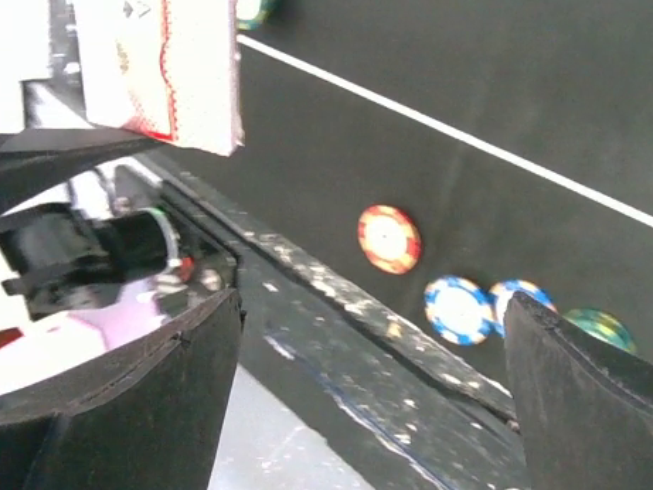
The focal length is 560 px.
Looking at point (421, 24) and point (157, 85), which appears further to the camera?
point (421, 24)

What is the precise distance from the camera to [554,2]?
9.76 inches

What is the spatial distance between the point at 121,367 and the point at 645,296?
0.809 feet

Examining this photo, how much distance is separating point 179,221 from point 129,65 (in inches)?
11.11

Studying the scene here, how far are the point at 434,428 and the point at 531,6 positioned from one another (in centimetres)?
27.3

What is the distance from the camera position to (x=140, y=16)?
0.239 meters

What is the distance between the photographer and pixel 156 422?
0.097m

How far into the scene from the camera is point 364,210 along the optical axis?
0.366m

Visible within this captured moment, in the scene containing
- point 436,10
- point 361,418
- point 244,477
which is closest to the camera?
point 436,10

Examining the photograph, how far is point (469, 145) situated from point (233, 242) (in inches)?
9.93

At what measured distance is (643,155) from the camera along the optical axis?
0.783 ft

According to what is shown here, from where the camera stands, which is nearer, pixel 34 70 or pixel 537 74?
pixel 537 74

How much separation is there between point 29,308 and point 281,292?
190mm

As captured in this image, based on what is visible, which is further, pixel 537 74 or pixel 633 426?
pixel 537 74

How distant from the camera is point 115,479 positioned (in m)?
0.082

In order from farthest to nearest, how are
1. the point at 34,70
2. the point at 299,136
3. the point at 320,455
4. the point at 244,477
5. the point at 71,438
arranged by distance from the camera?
1. the point at 34,70
2. the point at 244,477
3. the point at 320,455
4. the point at 299,136
5. the point at 71,438

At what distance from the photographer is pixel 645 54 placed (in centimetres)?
22.7

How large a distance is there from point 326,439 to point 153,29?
1.146 feet

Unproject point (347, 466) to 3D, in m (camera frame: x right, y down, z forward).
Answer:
(0.018, 0.180, 0.456)

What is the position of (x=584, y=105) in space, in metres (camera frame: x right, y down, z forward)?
(0.122, -0.066, 0.251)

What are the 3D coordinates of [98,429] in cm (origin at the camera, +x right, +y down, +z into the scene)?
(-3.0, 2.5, 7.7)

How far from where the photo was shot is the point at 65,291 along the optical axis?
44.6cm

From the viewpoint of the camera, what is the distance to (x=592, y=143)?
0.831ft
